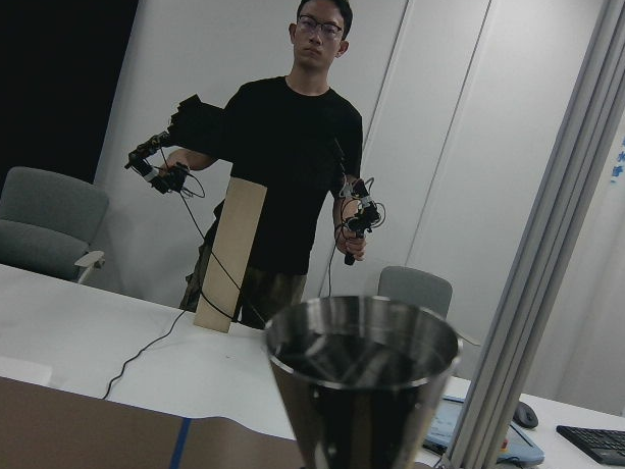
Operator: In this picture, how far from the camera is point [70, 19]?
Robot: Approx. 213 cm.
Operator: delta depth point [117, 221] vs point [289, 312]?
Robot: Approx. 214 cm.
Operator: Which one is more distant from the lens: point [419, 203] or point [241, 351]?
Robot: Point [419, 203].
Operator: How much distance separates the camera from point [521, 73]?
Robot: Approx. 257 cm.
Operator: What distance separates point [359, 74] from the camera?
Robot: Approx. 246 cm.
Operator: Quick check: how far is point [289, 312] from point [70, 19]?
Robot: Approx. 237 cm.
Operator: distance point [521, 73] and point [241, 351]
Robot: Approx. 225 cm.
